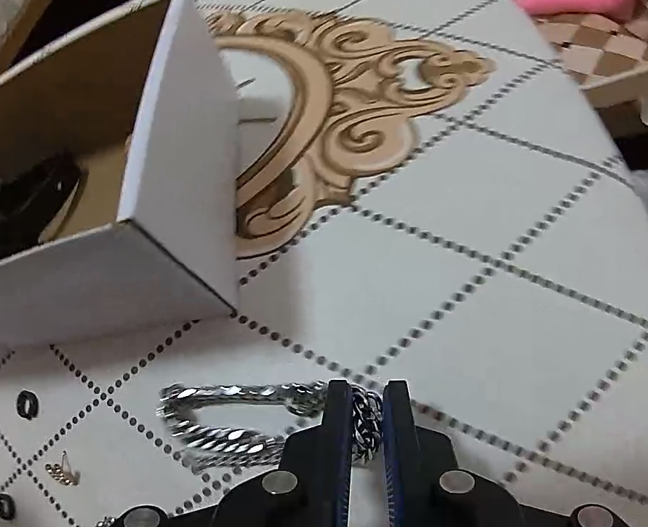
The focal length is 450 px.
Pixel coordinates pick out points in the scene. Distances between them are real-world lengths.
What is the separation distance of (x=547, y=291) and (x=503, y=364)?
31mm

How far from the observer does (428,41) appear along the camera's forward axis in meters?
0.209

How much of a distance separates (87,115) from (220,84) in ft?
0.268

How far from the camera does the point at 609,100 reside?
442 mm

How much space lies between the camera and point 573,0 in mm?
490

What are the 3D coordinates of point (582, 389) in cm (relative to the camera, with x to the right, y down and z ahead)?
(8.4, 4.1, 12.6)

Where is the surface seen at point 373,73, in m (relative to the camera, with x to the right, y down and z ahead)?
(0.023, -0.094, 0.206)

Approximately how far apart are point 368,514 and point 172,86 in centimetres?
15.2

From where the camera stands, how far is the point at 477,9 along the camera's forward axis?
21.4 cm

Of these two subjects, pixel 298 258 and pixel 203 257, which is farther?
pixel 298 258

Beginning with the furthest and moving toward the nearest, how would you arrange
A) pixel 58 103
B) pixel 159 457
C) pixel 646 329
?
1. pixel 58 103
2. pixel 159 457
3. pixel 646 329

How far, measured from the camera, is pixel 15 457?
16.4 cm

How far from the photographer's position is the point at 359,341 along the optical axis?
0.152m

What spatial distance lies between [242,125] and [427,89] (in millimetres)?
89

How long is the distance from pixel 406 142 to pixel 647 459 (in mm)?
155

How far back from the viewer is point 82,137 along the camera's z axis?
21.8 centimetres

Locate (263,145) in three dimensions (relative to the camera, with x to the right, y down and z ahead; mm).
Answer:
(-28, -54, 200)

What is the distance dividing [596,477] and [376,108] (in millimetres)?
173

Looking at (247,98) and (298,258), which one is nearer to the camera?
(298,258)

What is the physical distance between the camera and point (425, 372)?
14.2cm

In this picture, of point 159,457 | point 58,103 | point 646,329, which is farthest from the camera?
point 58,103

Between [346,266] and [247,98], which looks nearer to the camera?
[346,266]

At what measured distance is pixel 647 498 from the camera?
10.3 centimetres
